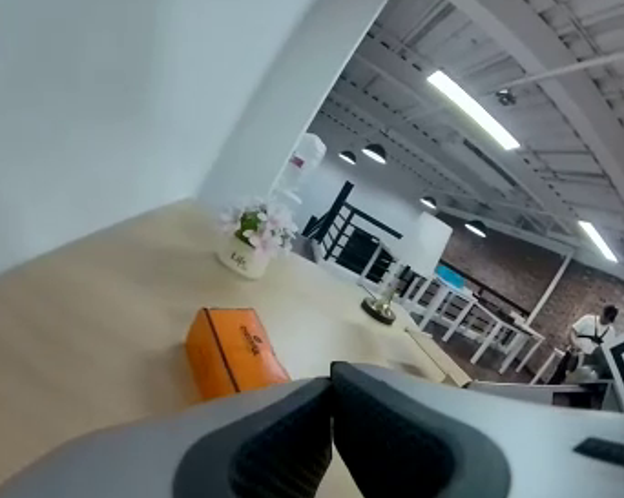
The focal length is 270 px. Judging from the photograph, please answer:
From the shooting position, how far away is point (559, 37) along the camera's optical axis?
1.274 meters

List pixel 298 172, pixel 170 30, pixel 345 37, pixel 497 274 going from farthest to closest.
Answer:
pixel 497 274
pixel 298 172
pixel 345 37
pixel 170 30

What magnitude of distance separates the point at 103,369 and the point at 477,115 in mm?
2985

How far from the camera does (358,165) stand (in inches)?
190.51

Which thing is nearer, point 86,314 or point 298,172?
point 86,314

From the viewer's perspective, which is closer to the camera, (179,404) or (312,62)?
(179,404)

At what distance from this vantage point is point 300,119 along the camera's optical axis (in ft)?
3.989

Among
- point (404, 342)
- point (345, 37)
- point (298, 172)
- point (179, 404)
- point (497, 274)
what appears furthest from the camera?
point (497, 274)

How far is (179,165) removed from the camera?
2.494 feet

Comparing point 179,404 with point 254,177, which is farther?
point 254,177

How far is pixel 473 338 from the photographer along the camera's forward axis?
13.526 ft

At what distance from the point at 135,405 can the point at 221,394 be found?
0.096 meters

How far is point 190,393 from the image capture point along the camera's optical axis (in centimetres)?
31.3

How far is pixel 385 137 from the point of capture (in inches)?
188.16

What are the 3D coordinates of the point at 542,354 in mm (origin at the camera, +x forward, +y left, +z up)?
(3683, -3878, -1884)

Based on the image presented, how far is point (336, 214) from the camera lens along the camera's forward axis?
4628mm

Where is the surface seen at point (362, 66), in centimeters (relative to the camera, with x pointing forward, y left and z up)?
(376.8, -75.7, 286.6)

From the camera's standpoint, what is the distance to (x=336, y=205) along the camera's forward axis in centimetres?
462.4

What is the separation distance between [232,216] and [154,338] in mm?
319

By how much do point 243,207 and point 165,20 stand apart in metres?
0.391

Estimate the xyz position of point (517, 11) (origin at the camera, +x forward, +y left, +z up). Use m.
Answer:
(1.214, -1.397, 1.633)

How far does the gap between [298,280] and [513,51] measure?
2195 millimetres

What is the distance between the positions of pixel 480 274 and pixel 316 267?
4.761m
